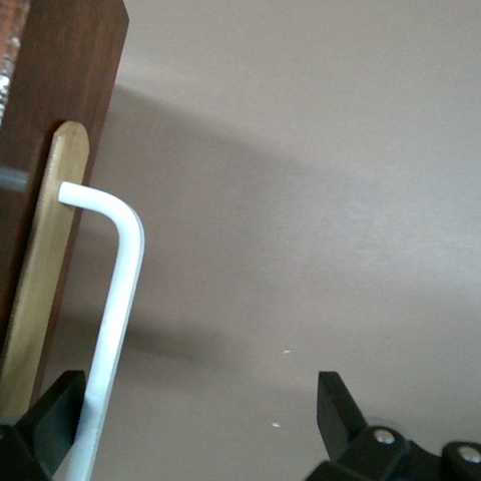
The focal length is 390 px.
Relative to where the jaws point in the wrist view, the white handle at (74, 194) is 3.2 inches up.
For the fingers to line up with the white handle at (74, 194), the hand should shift 1.7 inches to the left.
